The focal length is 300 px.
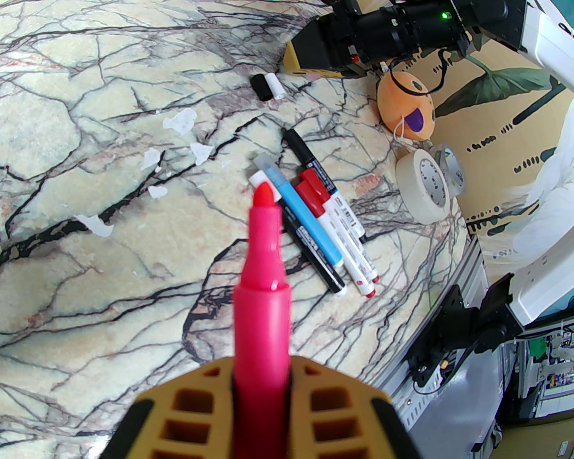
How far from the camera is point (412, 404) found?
30.4 centimetres

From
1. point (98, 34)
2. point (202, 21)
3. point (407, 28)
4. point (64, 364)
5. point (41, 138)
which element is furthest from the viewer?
point (202, 21)

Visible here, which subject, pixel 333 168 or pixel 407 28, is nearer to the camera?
pixel 407 28

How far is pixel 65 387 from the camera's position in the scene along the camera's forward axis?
14.8 centimetres

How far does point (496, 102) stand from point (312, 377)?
0.66 m

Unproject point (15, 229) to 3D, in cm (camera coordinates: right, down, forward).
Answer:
(-18.0, 0.7, 16.0)

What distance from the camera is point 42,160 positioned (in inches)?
7.18

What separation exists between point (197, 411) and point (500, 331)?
0.38 metres

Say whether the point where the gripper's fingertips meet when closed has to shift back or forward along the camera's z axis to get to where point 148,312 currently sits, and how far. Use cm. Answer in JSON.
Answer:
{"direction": "forward", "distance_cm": 10.7}

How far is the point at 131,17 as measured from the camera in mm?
258

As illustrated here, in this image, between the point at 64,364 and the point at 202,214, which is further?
the point at 202,214

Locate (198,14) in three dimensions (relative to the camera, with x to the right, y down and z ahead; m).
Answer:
(-0.081, -0.266, 0.309)

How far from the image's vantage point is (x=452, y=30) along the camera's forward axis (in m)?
0.19

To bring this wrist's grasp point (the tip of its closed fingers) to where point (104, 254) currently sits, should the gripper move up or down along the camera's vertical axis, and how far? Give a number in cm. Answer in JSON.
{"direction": "up", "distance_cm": 2.1}

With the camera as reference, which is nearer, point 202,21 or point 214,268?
point 214,268

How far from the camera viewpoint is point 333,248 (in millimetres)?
284

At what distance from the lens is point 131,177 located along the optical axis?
220mm

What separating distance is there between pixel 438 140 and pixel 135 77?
0.62 meters

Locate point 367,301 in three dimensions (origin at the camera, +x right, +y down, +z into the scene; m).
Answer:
(0.118, 0.090, 0.308)

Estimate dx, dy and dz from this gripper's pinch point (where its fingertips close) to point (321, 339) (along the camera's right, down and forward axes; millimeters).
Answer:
(62, 67, 173)

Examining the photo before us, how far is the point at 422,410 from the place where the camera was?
313 millimetres

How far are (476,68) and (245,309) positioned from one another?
67.4 cm

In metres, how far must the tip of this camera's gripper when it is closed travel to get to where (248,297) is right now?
0.03

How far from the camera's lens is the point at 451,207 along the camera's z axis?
1.637 ft

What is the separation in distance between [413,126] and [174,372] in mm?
411

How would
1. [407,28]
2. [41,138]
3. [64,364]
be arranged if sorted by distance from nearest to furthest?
1. [64,364]
2. [41,138]
3. [407,28]

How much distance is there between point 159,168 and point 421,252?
0.37m
